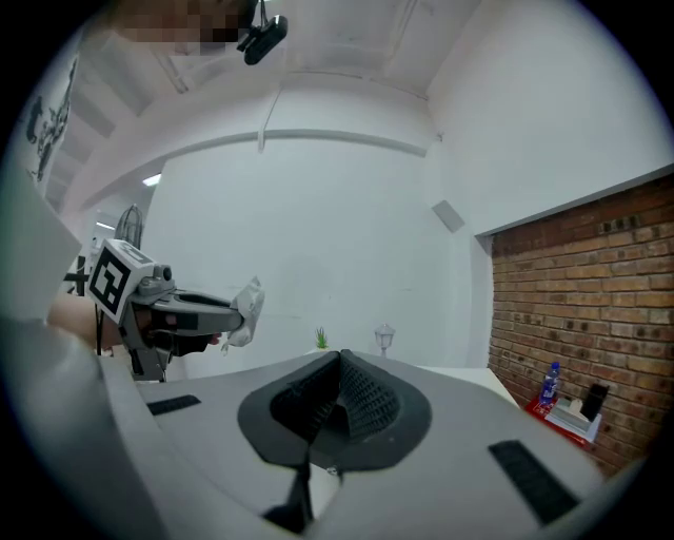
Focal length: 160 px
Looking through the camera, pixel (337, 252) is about 41 in away.
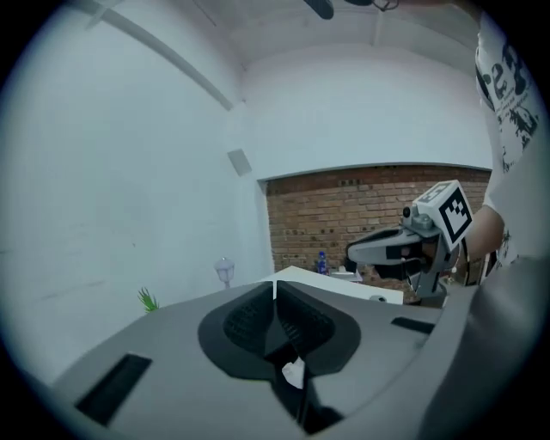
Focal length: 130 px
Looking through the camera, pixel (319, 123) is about 42 in away.
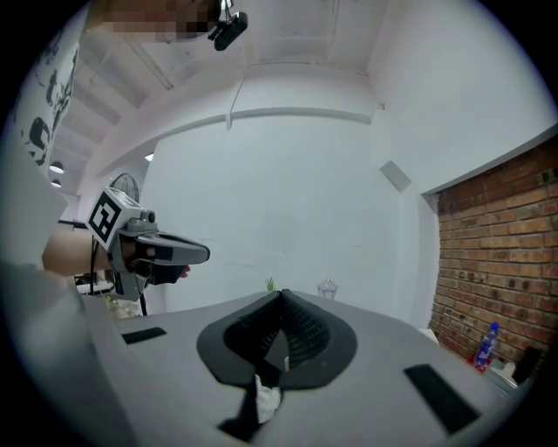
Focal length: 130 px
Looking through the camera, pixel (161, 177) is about 46 in away.
